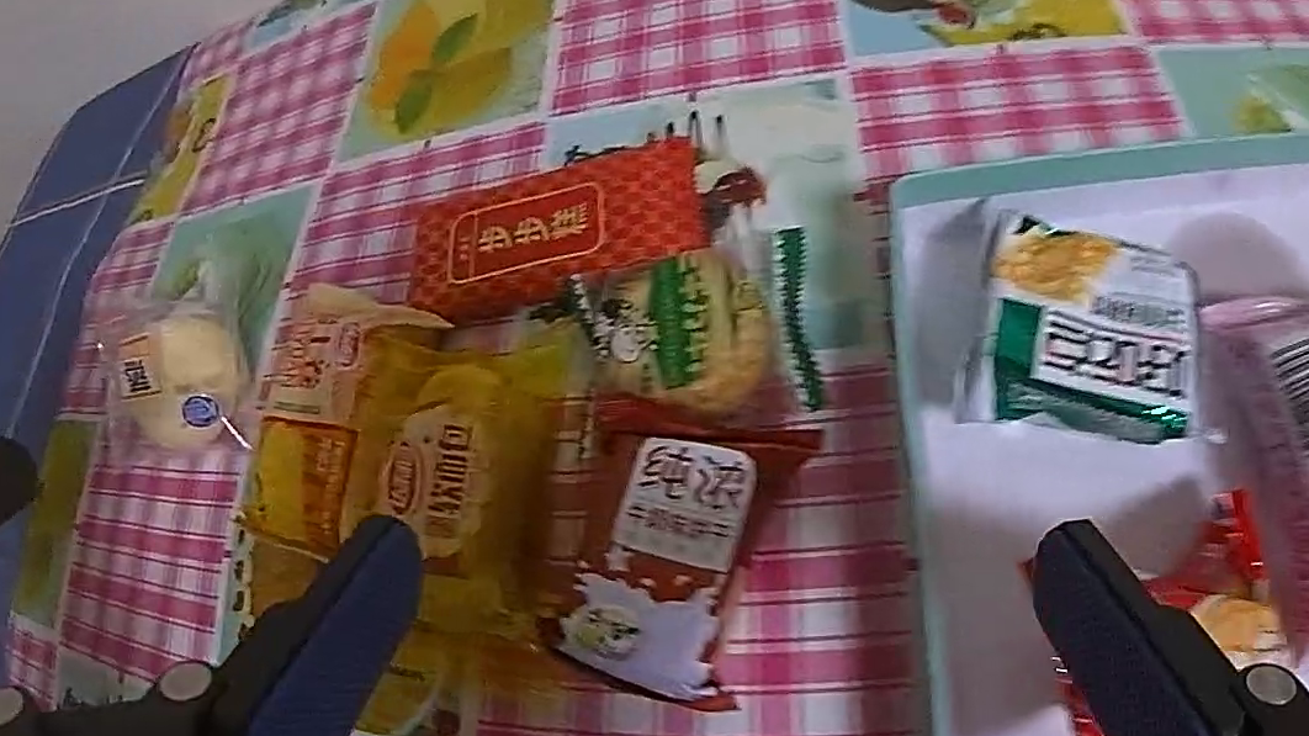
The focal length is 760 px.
Does dragging the round wrapped bun rightward take it away from the middle of the image?
(1) no
(2) yes
Answer:
(1)
If the camera pans right, will the yellow packet at pixel [413, 470] drift toward the middle of the frame?
(1) no
(2) yes
Answer:
(1)
Working right-to-left across the frame, which of the round wrapped bun and the green-edged biscuit packet at pixel [697, 334] gets handled last, the green-edged biscuit packet at pixel [697, 334] or the round wrapped bun?
(1) the green-edged biscuit packet
(2) the round wrapped bun
Answer:
(2)
In the camera's view, should the gripper head right or left to get from the green-edged biscuit packet at pixel [697, 334] to the yellow packet at pixel [413, 470]?
(1) left
(2) right
Answer:
(1)
